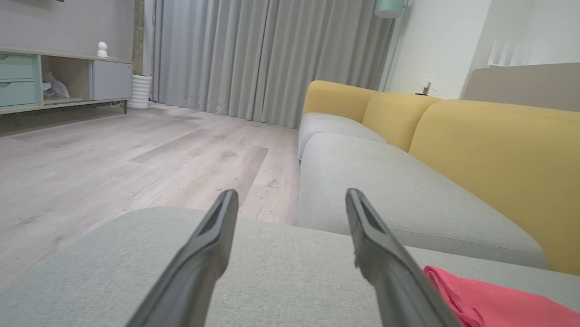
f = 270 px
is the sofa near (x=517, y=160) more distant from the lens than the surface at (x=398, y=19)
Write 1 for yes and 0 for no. 0
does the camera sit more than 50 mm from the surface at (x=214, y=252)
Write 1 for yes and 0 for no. 1
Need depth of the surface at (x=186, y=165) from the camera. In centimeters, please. 163.9 cm
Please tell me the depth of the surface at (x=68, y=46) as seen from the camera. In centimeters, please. 220.0 cm
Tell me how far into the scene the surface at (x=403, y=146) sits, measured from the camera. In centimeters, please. 168.3 cm
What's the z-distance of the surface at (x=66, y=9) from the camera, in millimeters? 2125 mm
